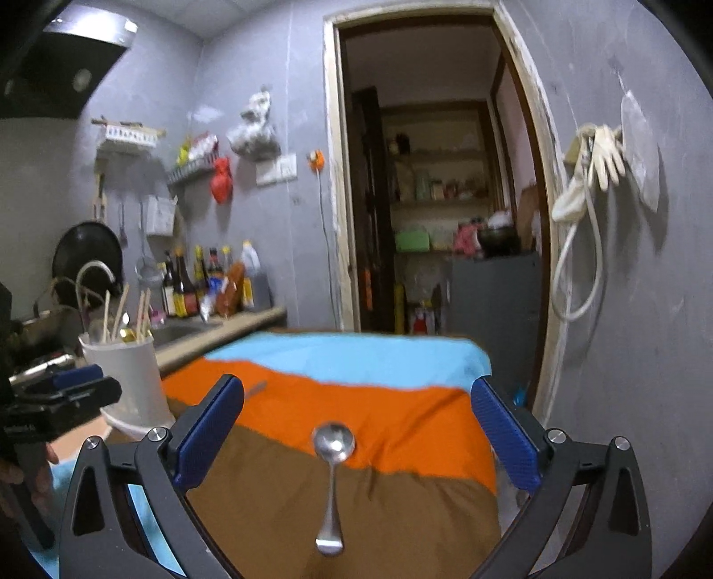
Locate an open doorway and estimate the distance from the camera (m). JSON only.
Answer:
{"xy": [437, 201], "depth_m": 1.924}

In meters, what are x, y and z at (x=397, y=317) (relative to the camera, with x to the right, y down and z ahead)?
(0.304, 0.141, 1.897)

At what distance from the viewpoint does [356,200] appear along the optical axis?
945mm

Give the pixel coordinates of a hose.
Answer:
(593,222)

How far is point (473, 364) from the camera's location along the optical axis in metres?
0.399

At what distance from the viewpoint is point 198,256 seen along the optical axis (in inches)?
39.32

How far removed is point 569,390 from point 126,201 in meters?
1.790

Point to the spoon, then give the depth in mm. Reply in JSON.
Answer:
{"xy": [332, 477], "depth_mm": 208}

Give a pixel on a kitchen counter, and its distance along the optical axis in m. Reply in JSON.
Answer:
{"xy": [232, 330], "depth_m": 0.721}

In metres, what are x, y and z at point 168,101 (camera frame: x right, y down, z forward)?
(-0.878, -0.932, 0.818)

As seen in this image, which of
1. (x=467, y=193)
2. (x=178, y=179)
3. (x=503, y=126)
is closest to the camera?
(x=178, y=179)

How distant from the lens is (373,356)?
461 millimetres

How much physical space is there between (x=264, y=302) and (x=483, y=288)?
35.05 inches

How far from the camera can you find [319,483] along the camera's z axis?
205mm

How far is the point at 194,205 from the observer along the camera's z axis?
1.035 metres

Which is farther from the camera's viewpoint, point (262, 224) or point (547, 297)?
point (262, 224)

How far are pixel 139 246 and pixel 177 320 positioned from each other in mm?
352

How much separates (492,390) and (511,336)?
1209 millimetres

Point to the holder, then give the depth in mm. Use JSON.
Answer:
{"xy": [127, 379], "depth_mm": 222}

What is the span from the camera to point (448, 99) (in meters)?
1.648

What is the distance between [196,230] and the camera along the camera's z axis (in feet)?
3.446

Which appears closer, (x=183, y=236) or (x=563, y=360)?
(x=563, y=360)
